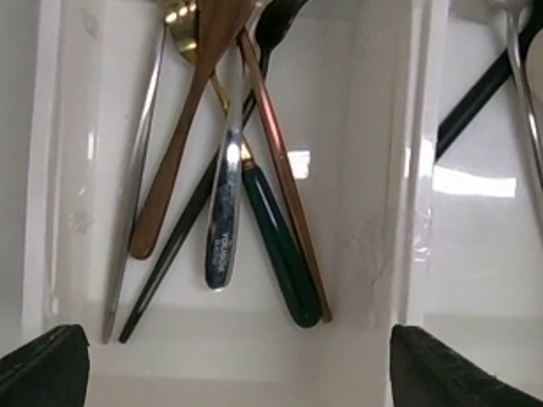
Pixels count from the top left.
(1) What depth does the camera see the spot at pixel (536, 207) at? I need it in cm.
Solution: 36.0 centimetres
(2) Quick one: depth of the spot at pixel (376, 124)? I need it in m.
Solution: 0.300 metres
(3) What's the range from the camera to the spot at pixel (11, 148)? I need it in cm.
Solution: 33.5 centimetres
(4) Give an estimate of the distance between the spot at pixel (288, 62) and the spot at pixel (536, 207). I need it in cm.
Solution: 14.8 centimetres
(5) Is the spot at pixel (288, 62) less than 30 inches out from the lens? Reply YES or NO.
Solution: YES
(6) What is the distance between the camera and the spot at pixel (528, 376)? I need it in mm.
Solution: 357 millimetres
